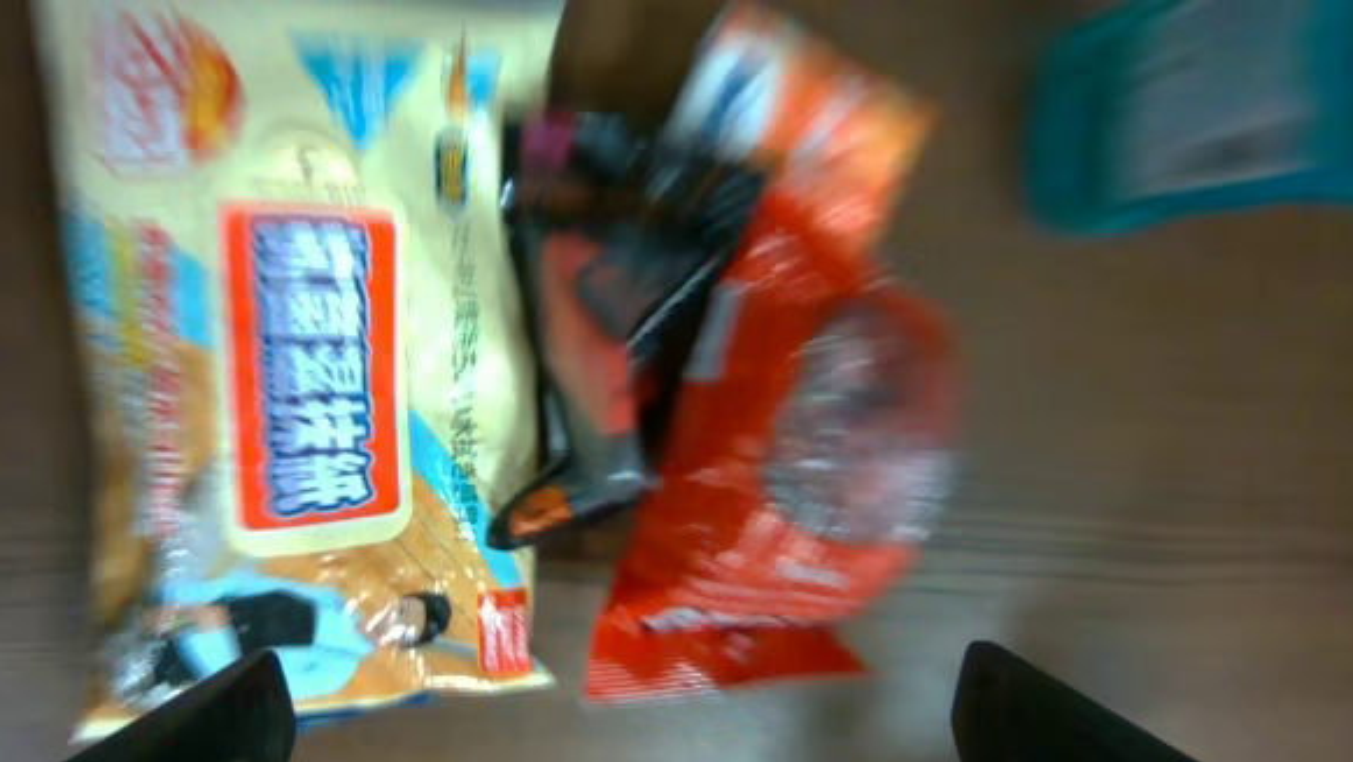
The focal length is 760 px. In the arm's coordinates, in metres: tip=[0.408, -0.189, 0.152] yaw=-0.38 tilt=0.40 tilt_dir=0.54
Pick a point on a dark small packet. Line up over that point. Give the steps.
Dark small packet: at (629, 210)
Going straight down, the gripper lands at: (511, 465)
Gap right in the picture ~ 0.037 m
Gap up in the picture ~ 0.077 m
Picture right, in the arm's axes = (cos(yaw), sin(yaw)) = (cos(-0.38), sin(-0.38)) = (0.929, -0.371)
Picture up, in the arm's axes = (-sin(yaw), cos(yaw)) = (0.371, 0.929)
Move = gap right * picture right + gap up * picture up = 0.037 * (0.929, -0.371) + 0.077 * (0.371, 0.929) = (0.063, 0.058) m
New position = tip + move = (0.408, -0.189) + (0.063, 0.058) = (0.471, -0.131) m
Distance to move = sqrt(0.063**2 + 0.058**2) = 0.086 m
Lined up before moving (within 0.02 m)? 0.086 >= 0.02, so no
